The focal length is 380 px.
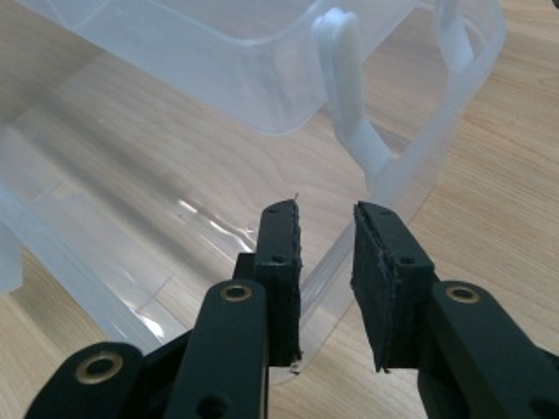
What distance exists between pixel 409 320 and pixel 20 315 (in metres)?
0.24

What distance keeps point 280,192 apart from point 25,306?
167 millimetres

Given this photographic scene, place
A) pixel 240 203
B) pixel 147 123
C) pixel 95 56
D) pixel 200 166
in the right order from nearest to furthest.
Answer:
pixel 240 203
pixel 200 166
pixel 147 123
pixel 95 56

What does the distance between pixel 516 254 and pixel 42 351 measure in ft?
0.87

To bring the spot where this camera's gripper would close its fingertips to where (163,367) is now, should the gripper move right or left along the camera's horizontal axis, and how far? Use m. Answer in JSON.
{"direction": "left", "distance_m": 0.032}

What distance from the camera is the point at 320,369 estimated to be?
186mm

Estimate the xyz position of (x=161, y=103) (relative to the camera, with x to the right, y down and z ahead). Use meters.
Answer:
(-0.092, -0.083, 0.301)

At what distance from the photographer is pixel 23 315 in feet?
0.74

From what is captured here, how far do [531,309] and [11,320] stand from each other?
28.6cm

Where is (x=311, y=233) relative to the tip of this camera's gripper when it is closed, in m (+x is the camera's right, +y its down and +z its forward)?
(0.006, 0.007, 0.112)

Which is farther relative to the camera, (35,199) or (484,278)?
(35,199)

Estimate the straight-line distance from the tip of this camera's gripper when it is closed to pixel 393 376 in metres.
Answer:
0.11

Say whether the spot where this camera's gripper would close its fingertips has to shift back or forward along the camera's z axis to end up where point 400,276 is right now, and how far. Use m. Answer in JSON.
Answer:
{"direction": "back", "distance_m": 0.039}

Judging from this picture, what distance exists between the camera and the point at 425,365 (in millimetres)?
73

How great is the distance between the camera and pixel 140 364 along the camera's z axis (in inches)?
2.32

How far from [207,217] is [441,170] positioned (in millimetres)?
148

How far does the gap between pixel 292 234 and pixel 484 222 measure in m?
0.17

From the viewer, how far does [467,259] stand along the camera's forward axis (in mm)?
202

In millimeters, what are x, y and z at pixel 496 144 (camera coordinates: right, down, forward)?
(138, -42, 235)

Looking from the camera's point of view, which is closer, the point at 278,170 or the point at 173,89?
the point at 278,170

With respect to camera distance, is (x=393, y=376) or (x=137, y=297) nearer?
(x=393, y=376)

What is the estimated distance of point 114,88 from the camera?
320 mm

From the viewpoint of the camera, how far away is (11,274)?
173mm

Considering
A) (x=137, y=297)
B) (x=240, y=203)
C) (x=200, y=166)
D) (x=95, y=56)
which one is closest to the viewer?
(x=137, y=297)

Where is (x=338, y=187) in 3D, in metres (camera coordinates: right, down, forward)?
(0.037, -0.014, 0.237)

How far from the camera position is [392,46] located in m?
0.30

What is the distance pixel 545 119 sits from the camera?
238 mm
